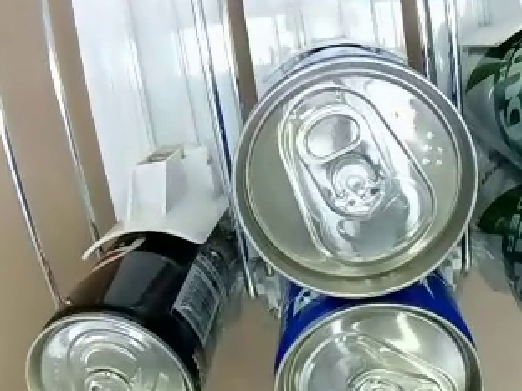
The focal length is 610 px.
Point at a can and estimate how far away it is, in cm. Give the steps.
Position in the image: (357, 164)
Opposite edges: (252, 111), (459, 241)
Span in pixels = √((459 - 252)² + (241 - 111)²) = 244 px
Physical span ≈ 5.1 cm
Depth = focal length · physical span / span in pixels = 610 · 5.1 / 244 = 12.8 cm
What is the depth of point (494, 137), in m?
0.19
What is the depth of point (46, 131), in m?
0.26
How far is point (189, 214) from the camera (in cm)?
22.3
